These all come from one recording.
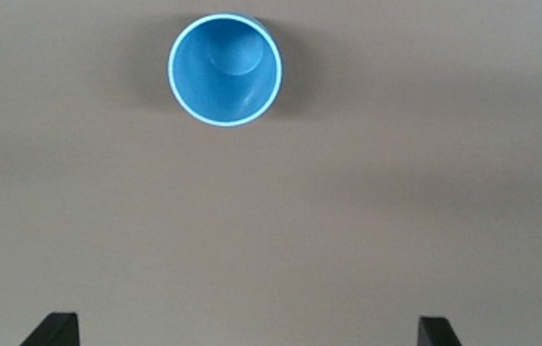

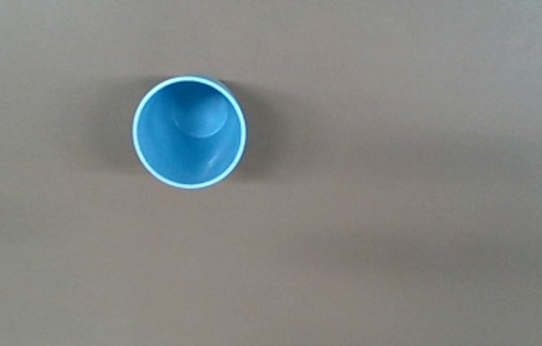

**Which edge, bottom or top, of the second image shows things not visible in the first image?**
Top

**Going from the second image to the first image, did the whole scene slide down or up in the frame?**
Up

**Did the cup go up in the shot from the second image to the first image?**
Yes

